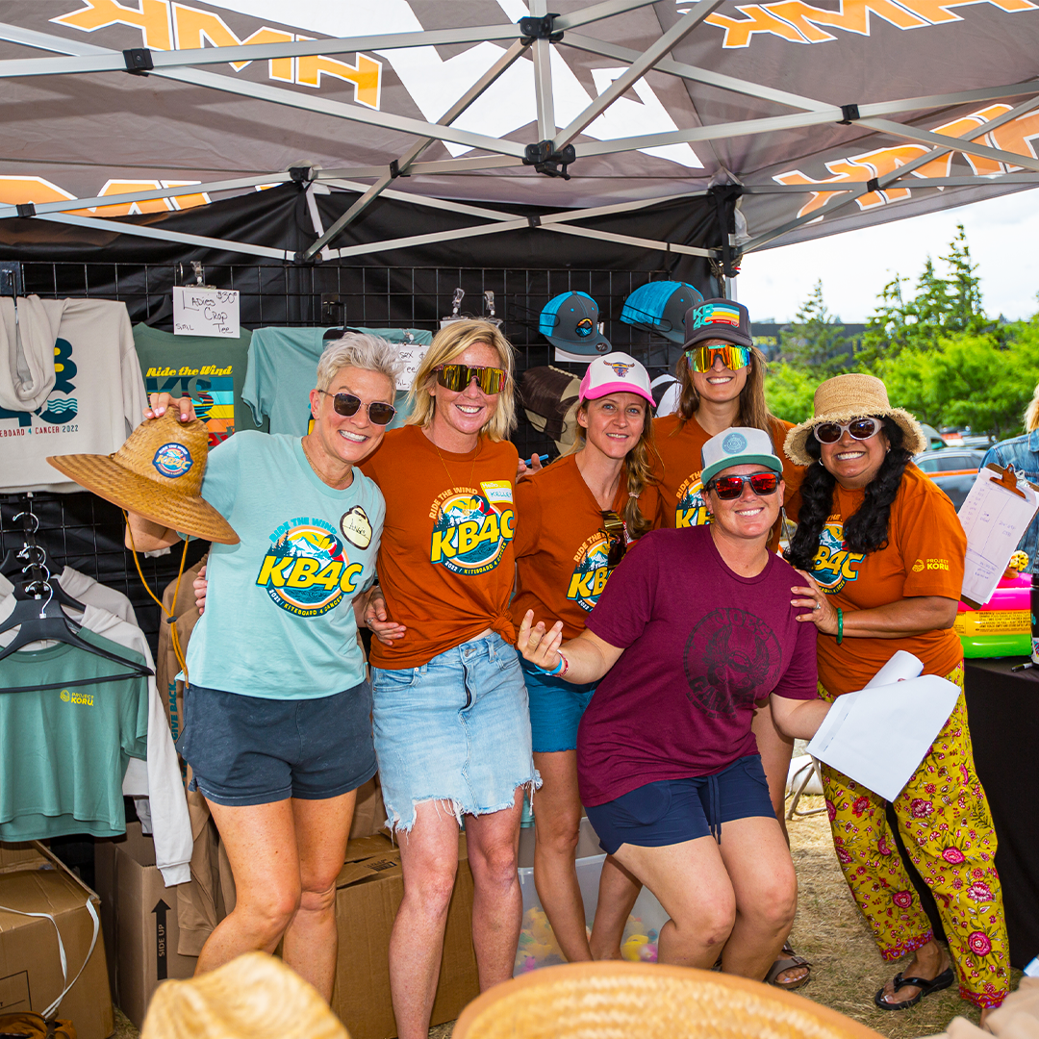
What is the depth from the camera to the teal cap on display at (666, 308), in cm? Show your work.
Edges: (623, 307), (685, 331)
Physical span across the line of sight ≈ 30.4 cm
Apparent span = √((685 − 623)² + (331 − 307)²) = 66 px
Focal length ≈ 900 px
Depth = focal length × physical span / apparent span = 900 × 30.4 / 66 = 414.5 cm
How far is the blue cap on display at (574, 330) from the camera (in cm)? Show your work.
Edges: (542, 310), (611, 351)
Physical span across the line of sight ≈ 35.2 cm
Apparent span = √((611 − 542)² + (351 − 310)²) = 80 px
Depth = focal length × physical span / apparent span = 900 × 35.2 / 80 = 396.0 cm
